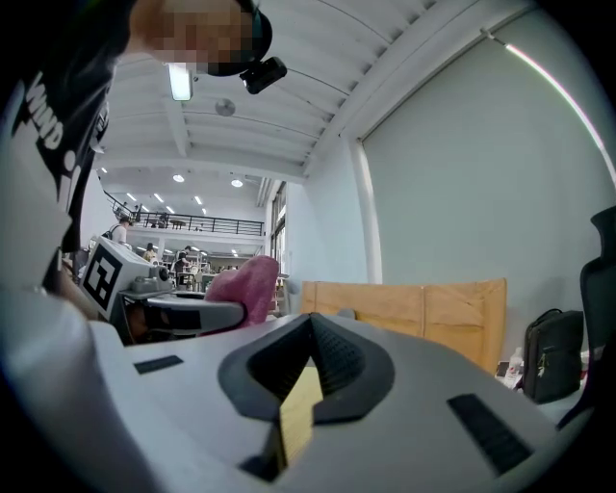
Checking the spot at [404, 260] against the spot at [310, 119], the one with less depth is the spot at [404, 260].
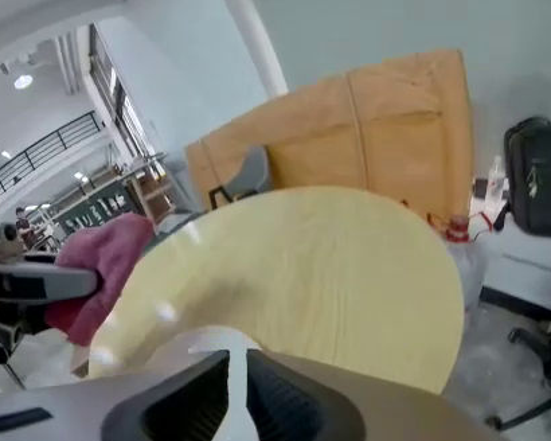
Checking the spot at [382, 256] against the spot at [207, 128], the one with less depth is the spot at [382, 256].
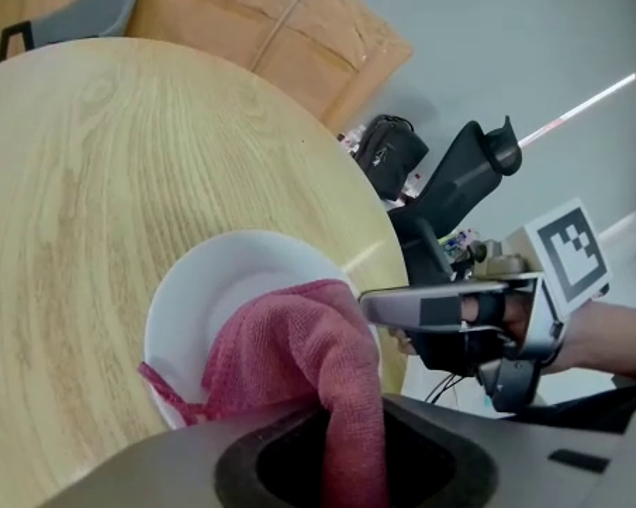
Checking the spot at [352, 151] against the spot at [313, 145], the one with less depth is the spot at [313, 145].
